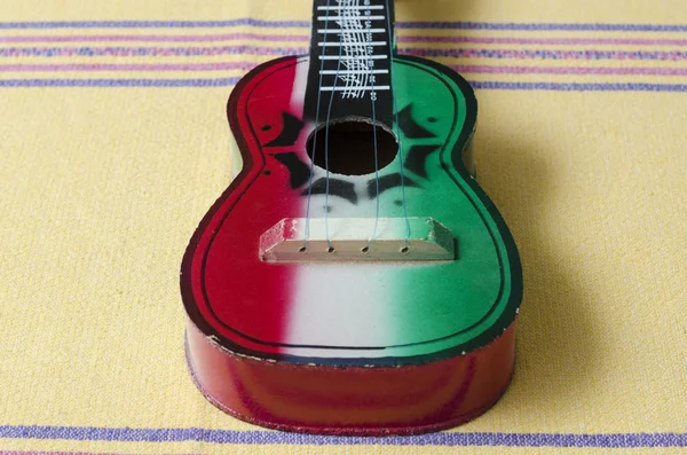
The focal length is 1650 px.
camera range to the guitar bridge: 67.5 centimeters
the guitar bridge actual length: 8.0 centimeters
